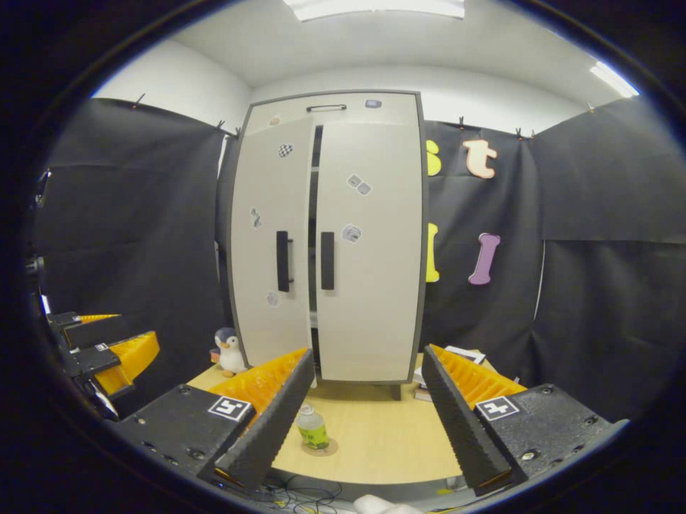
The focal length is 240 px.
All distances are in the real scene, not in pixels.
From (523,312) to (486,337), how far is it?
0.261m

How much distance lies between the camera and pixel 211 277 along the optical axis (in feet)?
3.754

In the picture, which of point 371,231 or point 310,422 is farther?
point 371,231

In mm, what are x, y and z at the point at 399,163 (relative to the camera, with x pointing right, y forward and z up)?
(130, 500, 256)

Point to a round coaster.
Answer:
(324, 452)

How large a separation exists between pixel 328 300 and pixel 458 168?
97.7cm

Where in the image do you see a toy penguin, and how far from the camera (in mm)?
(230, 350), 695 mm

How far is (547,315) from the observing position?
2.601 feet

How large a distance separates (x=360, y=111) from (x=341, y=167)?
0.739ft

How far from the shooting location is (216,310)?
1161mm

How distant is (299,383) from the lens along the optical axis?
11.2 cm

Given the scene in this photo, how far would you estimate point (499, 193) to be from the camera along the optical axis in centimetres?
92.2

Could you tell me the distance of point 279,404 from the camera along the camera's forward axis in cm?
8.0

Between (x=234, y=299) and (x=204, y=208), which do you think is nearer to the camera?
(x=234, y=299)

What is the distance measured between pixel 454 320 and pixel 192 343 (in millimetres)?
1427

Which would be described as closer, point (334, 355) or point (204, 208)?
point (334, 355)

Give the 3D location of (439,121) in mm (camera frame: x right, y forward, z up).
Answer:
(506, 973, 862)

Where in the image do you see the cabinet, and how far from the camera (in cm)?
(334, 235), 51.6 cm

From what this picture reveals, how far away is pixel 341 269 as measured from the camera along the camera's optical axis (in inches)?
20.61

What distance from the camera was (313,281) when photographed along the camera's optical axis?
1.792 ft

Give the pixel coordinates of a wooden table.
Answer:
[377, 435]
